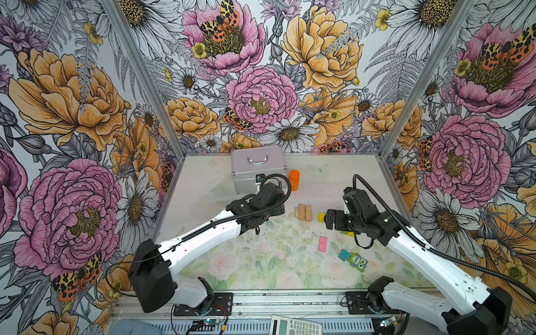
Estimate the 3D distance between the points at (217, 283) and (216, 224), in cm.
43.4
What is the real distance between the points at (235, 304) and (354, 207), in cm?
55.2
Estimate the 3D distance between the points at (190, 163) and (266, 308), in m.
0.821
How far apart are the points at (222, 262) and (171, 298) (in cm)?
39.4
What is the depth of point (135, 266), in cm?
44.1
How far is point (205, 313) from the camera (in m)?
0.729
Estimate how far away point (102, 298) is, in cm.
70.2
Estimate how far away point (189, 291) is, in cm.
55.9
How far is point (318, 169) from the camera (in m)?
1.176
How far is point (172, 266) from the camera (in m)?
0.418
